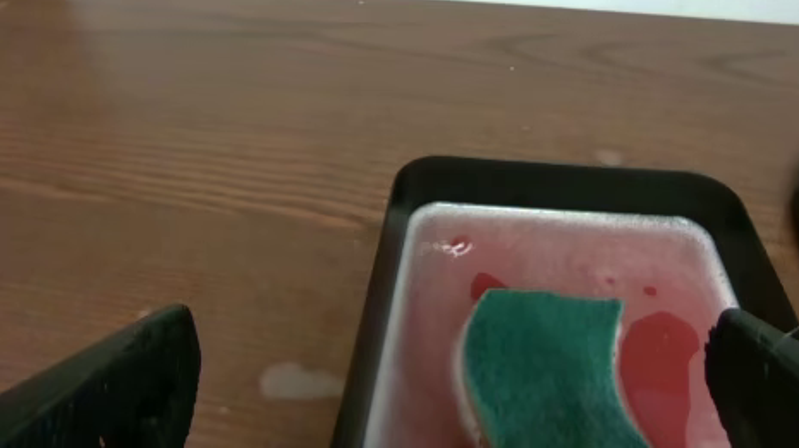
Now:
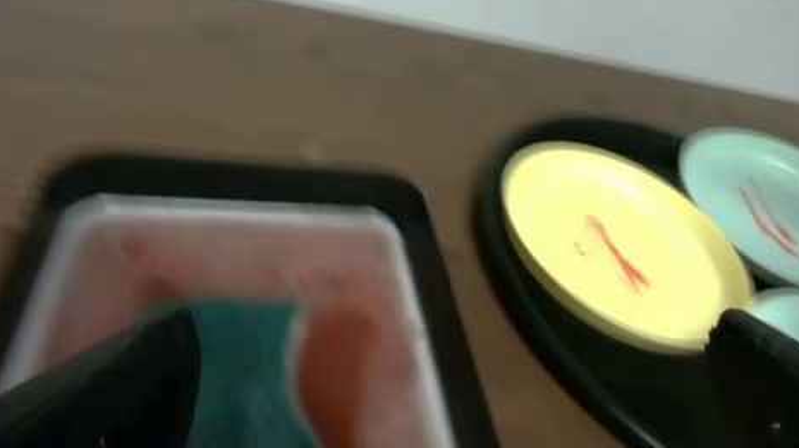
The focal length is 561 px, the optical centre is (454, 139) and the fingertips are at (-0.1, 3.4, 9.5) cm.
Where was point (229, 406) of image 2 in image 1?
[561, 397]
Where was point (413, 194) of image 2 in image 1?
[729, 199]
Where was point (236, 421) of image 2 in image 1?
[571, 412]
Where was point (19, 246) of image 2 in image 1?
[379, 238]
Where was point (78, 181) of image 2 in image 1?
[413, 182]
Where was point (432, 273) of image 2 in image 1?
[757, 285]
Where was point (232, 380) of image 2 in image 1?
[562, 372]
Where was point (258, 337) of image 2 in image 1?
[581, 334]
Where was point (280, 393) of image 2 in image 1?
[608, 391]
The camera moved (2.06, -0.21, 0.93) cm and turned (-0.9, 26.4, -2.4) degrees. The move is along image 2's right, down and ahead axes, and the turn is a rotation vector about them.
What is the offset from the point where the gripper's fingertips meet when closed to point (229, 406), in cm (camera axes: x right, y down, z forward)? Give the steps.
Match in image 1: (561, 397)
Lens distortion: too large to triangulate
Estimated depth ≈ 20.9 cm
Right of the camera ≈ -8.5 cm
Down from the camera ≈ 10.1 cm
Offset = (right, down, depth) - fingertips = (-8.5, 10.1, 20.9) - (-0.1, 3.4, 9.5) = (-8.4, 6.7, 11.4) cm
If I closed now, would that point be between the fingertips? no
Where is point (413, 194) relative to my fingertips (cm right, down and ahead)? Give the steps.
Match in image 1: (729, 199)
Lens distortion: small
With the camera's turn undone = (729, 199) rotated by (0.9, -26.4, 2.4) degrees = (449, 189)
Disparity in x = 449 - 413 = 36 px
Pixels from centre = 449 - 454 = -5 px
Depth = (focal length × move right - pixels from centre × move ahead) / disparity = (561 × 2.06 - (-5) × 0.93) / 36 = (1155.66 - (-4.65)) / 36 = 1160.31 / 36 = 32.2 cm
Right of the camera = (x - centre x) × depth / focal length = (413 - 454) × 32.2 / 561 = -2.4 cm
Down from the camera = (y - centre y) × depth / focal length = (194 - 139) × 32.2 / 561 = 3.2 cm
Offset = (right, down, depth) - fingertips = (-2.4, 3.2, 32.2) - (-0.1, 3.4, 9.5) = (-2.3, -0.2, 22.7) cm
If I closed now, would that point be between the fingertips? no
